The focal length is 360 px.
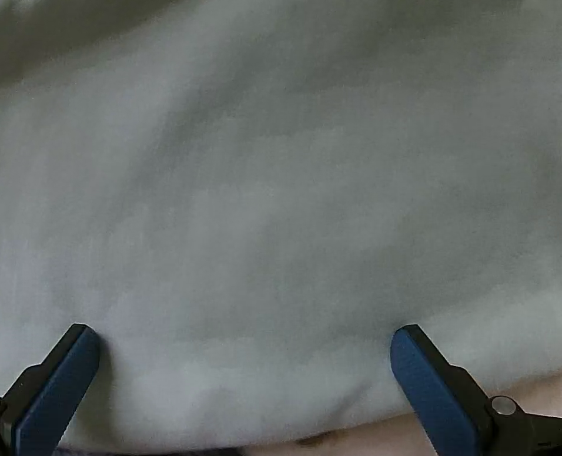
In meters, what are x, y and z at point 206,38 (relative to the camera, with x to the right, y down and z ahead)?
(-0.020, -0.053, 0.091)

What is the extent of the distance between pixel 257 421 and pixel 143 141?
0.293 ft

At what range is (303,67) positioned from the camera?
94 mm

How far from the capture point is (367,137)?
0.321 ft

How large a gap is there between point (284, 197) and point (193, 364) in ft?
0.18

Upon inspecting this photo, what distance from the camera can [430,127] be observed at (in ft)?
0.32

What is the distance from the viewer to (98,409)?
0.328 ft

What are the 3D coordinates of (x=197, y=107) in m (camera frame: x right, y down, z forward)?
(-0.023, -0.033, 0.095)

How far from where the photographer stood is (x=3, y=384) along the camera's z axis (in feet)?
0.33

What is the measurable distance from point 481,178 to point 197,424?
0.11m

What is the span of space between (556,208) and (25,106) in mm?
187

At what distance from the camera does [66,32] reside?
3.53 inches

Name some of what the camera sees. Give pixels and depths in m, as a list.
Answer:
- pants (247, 149): 0.098 m

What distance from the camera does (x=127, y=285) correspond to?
0.10 metres

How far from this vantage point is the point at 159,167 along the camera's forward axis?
9.9 cm
